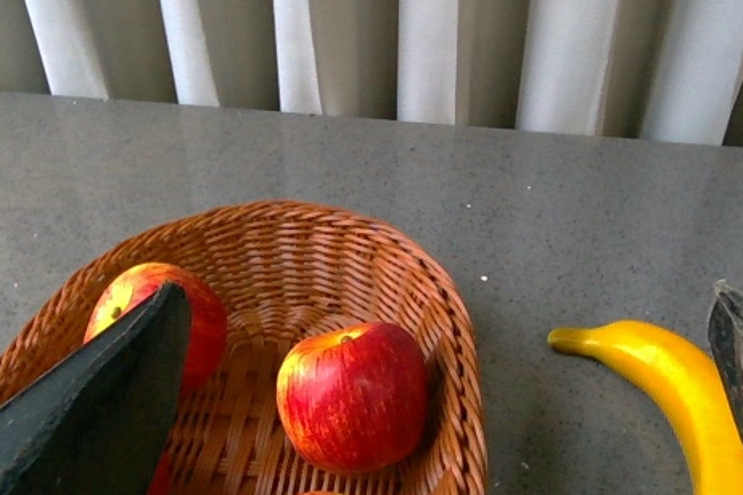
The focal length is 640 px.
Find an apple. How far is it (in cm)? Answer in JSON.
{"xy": [351, 386], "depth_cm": 28.4}
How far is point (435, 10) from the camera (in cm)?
61.9
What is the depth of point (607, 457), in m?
0.355
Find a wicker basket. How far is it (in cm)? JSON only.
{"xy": [298, 270], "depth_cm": 43.4}
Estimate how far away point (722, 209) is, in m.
0.561
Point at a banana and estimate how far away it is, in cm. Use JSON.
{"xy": [648, 354], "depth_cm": 38.0}
